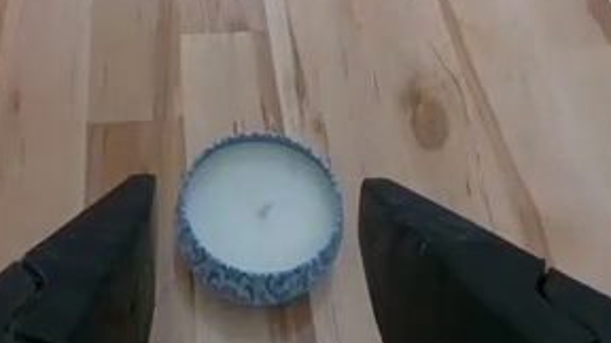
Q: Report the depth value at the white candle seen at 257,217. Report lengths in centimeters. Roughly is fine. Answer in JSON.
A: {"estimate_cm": 26}
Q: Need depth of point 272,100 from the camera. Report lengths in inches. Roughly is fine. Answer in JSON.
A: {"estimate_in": 13}
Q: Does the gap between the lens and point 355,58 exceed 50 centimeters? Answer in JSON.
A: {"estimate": false}
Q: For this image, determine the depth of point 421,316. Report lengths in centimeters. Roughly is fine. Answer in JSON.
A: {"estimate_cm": 9}
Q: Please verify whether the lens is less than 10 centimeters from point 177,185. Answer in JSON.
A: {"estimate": false}
